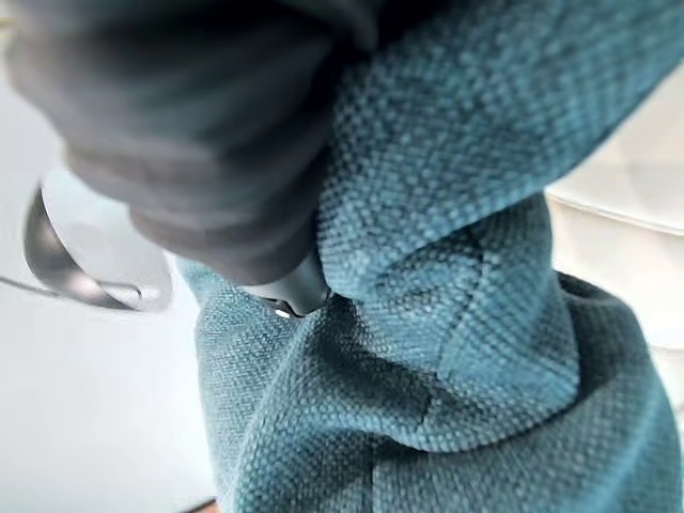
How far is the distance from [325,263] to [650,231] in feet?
1.693

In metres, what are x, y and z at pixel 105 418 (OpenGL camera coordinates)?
(-0.600, -0.392, -0.919)

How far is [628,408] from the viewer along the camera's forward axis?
0.071 metres

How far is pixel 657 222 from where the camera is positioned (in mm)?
394

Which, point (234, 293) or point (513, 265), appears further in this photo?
point (234, 293)

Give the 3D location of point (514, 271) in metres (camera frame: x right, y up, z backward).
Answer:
(0.036, 0.000, -0.065)

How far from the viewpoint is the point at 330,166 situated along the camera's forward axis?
0.062 meters

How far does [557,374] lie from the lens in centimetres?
7.0

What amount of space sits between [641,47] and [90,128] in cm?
7.9

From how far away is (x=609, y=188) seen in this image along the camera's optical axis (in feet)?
1.392

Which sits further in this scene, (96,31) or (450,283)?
(450,283)

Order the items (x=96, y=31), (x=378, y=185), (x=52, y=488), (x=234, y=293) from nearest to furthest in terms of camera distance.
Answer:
(x=96, y=31)
(x=378, y=185)
(x=234, y=293)
(x=52, y=488)

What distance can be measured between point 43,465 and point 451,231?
1309 millimetres

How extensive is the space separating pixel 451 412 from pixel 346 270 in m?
0.037

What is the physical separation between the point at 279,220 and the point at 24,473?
1.332m

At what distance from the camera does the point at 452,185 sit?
0.197 ft

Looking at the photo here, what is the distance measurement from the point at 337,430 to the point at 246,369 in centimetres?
3.7

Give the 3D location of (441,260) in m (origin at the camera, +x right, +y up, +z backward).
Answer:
(0.022, 0.003, -0.065)

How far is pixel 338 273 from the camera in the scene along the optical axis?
0.069 metres

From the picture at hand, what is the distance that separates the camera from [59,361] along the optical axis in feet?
2.803

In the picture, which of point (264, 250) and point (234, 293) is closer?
point (264, 250)

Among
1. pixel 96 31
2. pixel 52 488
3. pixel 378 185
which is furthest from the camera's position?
pixel 52 488

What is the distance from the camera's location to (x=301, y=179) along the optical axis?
0.201ft
